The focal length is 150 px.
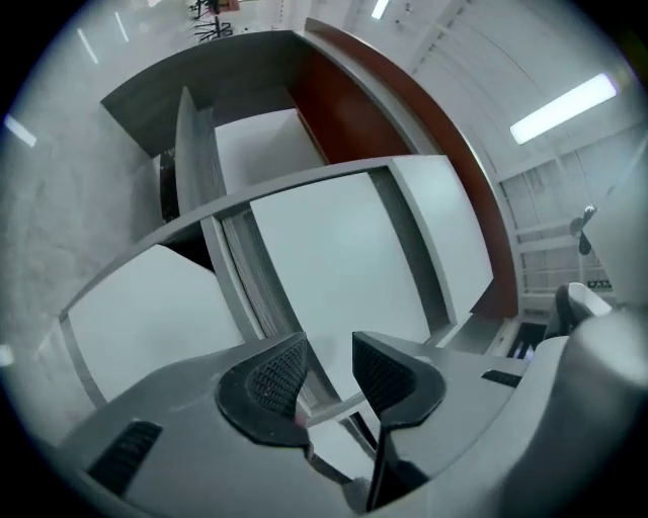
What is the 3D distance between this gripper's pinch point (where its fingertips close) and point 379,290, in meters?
0.04

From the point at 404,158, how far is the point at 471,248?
0.14 m

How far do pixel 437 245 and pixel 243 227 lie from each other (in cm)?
18.2

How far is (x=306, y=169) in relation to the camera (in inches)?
22.10

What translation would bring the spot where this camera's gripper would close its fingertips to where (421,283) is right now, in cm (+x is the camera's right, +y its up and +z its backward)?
(8.6, 2.6, -3.0)

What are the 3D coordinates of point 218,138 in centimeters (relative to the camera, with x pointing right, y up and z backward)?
(-49.2, 52.9, -49.2)

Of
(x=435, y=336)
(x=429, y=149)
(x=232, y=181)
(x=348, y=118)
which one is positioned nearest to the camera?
(x=435, y=336)

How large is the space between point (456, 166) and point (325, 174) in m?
0.22

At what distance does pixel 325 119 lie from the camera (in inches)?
14.35

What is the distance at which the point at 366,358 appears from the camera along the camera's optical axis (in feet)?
0.30

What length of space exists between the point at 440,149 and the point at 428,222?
17.1 centimetres

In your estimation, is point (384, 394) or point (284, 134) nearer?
point (384, 394)

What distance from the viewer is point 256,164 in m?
0.52

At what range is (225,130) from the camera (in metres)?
0.50

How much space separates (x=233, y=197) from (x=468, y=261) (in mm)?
258

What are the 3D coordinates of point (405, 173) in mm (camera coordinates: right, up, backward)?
(81, 88, -141)

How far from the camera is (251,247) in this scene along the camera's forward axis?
0.11m

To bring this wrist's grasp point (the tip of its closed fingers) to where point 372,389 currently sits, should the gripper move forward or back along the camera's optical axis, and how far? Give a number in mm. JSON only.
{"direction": "back", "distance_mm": 26}

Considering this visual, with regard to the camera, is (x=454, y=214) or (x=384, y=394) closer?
(x=384, y=394)

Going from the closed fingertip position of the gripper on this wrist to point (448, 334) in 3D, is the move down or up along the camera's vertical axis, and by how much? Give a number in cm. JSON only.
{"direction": "down", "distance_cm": 3.5}

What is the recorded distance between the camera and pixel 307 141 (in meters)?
0.58

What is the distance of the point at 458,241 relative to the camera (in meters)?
0.15

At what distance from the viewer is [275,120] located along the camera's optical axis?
56.4 centimetres

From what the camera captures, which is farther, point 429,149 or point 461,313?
point 429,149

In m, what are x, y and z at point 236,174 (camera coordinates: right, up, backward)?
(-0.354, 0.316, -0.496)

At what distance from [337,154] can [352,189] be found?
0.33 m

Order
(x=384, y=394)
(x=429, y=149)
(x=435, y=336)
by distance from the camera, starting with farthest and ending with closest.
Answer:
(x=429, y=149) → (x=435, y=336) → (x=384, y=394)
